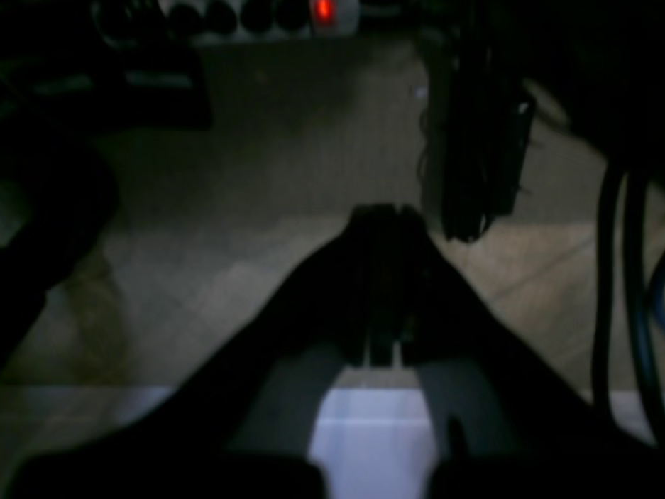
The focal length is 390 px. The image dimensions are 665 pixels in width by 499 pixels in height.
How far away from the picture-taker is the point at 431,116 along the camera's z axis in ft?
2.00

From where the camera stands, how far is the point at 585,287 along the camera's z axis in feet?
2.71

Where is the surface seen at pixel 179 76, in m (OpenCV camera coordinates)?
(-0.216, -0.248, 0.582)

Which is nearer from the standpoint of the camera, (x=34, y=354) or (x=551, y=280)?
(x=551, y=280)

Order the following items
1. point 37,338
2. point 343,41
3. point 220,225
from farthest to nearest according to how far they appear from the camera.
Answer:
1. point 37,338
2. point 220,225
3. point 343,41

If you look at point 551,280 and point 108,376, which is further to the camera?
point 108,376

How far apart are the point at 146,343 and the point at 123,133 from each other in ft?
1.94

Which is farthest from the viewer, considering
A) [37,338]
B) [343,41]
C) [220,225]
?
[37,338]

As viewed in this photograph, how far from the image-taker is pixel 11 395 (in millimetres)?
1234

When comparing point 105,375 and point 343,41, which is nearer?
point 343,41

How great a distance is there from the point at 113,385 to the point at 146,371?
0.475 feet

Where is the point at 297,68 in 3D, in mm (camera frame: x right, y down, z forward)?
(-50, -272, 592)

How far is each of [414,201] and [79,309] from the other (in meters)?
0.85

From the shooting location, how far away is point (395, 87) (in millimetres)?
590

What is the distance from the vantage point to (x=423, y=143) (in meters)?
0.64

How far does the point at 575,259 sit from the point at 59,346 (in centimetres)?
132.1

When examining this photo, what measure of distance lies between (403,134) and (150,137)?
429 millimetres

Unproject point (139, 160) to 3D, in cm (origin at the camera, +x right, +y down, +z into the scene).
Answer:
(-33.8, -15.8, 72.8)

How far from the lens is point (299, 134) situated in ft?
2.16

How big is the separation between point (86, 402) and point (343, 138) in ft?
3.69

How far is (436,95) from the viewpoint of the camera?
589mm

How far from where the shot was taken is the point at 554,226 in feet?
2.41

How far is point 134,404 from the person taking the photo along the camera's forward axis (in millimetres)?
1197
